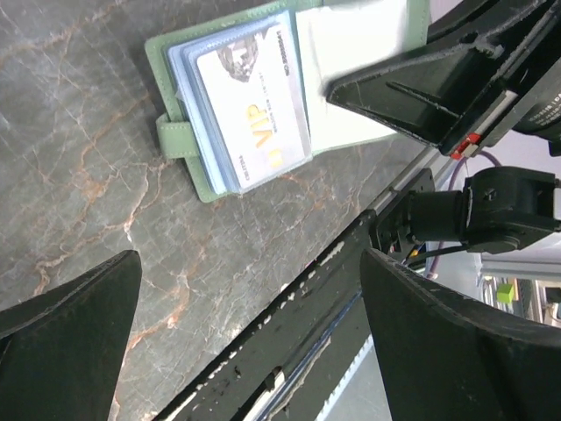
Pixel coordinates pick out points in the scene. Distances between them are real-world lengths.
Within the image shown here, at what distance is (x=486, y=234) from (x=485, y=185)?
53 millimetres

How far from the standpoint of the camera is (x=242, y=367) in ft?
0.897

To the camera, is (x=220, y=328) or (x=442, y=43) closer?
(x=442, y=43)

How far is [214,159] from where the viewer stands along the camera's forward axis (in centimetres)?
22.8

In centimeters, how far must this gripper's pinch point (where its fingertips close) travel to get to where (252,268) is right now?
13.8

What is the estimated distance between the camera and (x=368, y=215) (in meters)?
0.431

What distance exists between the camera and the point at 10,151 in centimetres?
16.5

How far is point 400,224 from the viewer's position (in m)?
0.470

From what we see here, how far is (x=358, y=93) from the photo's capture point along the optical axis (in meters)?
0.235

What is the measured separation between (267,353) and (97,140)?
0.650 ft

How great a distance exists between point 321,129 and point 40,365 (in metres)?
0.212

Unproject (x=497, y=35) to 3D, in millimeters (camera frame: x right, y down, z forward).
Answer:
(115, -93, 208)

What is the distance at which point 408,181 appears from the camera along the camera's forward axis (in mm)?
517

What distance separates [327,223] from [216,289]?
0.475 feet

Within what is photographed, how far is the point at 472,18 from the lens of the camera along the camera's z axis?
0.734ft

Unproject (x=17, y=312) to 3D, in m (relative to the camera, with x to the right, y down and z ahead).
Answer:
(-0.061, 0.024, 0.083)

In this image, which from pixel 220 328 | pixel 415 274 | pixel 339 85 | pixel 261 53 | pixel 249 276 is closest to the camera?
pixel 415 274

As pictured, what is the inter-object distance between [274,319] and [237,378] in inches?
2.13

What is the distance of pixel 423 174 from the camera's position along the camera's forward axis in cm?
54.5

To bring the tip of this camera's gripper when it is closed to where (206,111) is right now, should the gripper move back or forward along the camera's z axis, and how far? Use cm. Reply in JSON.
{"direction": "forward", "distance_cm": 6.1}

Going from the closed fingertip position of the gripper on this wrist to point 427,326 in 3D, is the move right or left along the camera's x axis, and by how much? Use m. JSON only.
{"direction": "right", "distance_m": 0.048}

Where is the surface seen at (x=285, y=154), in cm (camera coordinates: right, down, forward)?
(0.3, -3.6, 24.8)

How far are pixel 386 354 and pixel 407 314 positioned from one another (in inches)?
0.91

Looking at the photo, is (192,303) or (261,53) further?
(192,303)

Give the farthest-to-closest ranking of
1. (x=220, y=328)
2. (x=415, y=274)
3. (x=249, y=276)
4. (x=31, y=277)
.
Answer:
(x=249, y=276), (x=220, y=328), (x=31, y=277), (x=415, y=274)

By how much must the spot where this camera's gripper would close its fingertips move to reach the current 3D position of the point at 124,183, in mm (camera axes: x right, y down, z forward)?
(-76, -34, 59)
